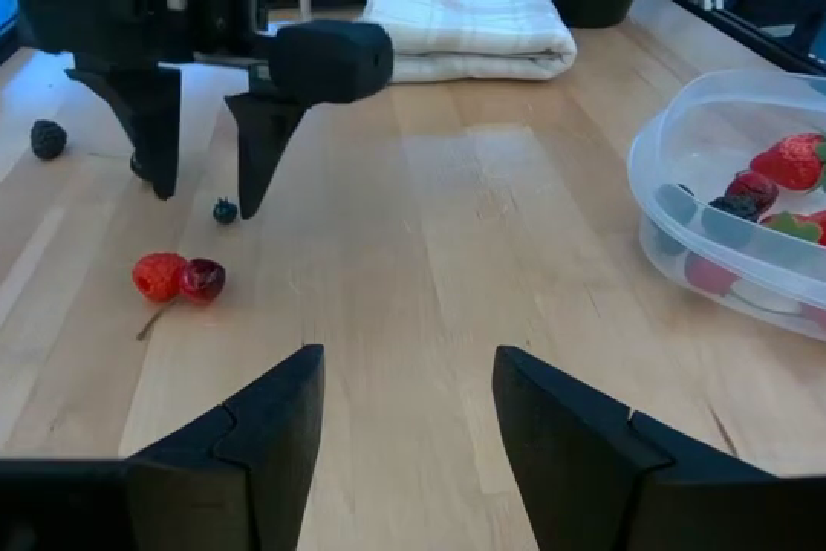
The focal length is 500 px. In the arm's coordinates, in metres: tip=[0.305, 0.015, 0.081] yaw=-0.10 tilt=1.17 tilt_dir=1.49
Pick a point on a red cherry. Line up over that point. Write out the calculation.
Red cherry: at (204, 274)
Going straight down, the gripper lands at: (411, 527)
Error right in the picture ≈ -0.094 m
Error up in the picture ≈ 0.112 m
Picture right, in the arm's axes = (cos(yaw), sin(yaw)) = (cos(-0.10), sin(-0.10)) = (0.995, -0.100)
Picture up, in the arm's axes = (-sin(yaw), cos(yaw)) = (0.100, 0.995)
Move = error right * picture right + error up * picture up = -0.094 * (0.995, -0.100) + 0.112 * (0.100, 0.995) = (-0.082, 0.121) m
Target = tip + move = (0.305, 0.015) + (-0.082, 0.121) = (0.223, 0.136) m
Distance to move = sqrt((-0.082)^2 + 0.121^2) = 0.146 m
Already lined up (within 0.02 m)? 0.146 >= 0.02, so no
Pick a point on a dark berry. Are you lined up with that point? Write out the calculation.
Dark berry: at (48, 135)
Going straight down, the gripper lands at: (411, 527)
Error right in the picture ≈ -0.241 m
Error up in the picture ≈ 0.257 m
Picture right, in the arm's axes = (cos(yaw), sin(yaw)) = (cos(-0.10), sin(-0.10)) = (0.995, -0.100)
Picture up, in the arm's axes = (-sin(yaw), cos(yaw)) = (0.100, 0.995)
Move = error right * picture right + error up * picture up = -0.241 * (0.995, -0.100) + 0.257 * (0.100, 0.995) = (-0.214, 0.280) m
Target = tip + move = (0.305, 0.015) + (-0.214, 0.280) = (0.091, 0.295) m
Distance to move = sqrt((-0.214)^2 + 0.280^2) = 0.352 m
Lined up (within 0.02 m)? 0.352 >= 0.02, so no
